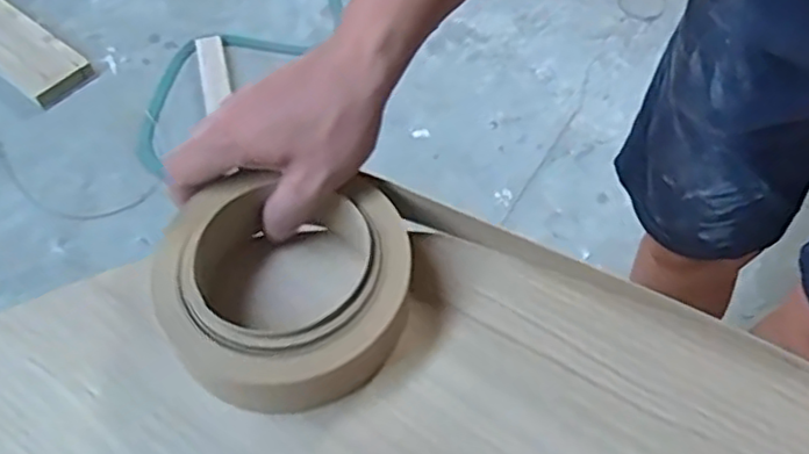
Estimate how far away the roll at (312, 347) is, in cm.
42.0
